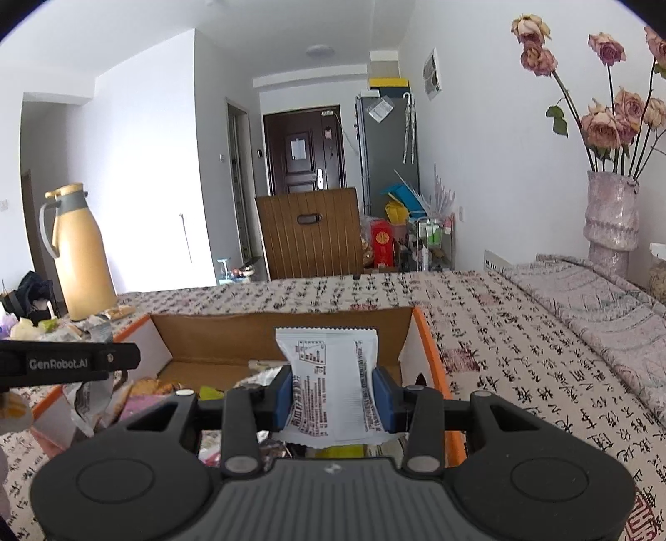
For this image, determine the depth of the point at <523, 356>. Report lengths in m. No need to be exact. Number only. -> 0.3
Determine whether the point at <318, 205> is positioned farther from the camera than the white snack packet at <329, 375>. -> Yes.
Distance from the point at <101, 227> to the white snack packet at <329, 375>? Report lengths in m. No need to be exact. Number only. -> 3.6
Please verify whether the lens is less than 3.6 m from the point at <383, 118>. -> Yes.
Estimate the camera's range to the point at <346, 138>. Report lengths in m. No need to be exact. Number only. -> 4.2
When you look at this photo, can you tell me which of the two, the point at <382, 130> or the point at <268, 183>, is positioned farther away from the camera that took it? -> point at <268, 183>
Depth to the point at <101, 227>, please. Report lengths in m. No need to be exact. Number only. -> 2.6
how far is it the point at <346, 138> to the point at <382, 130>
Report lengths in m. No need to be exact. Number only. -> 1.8
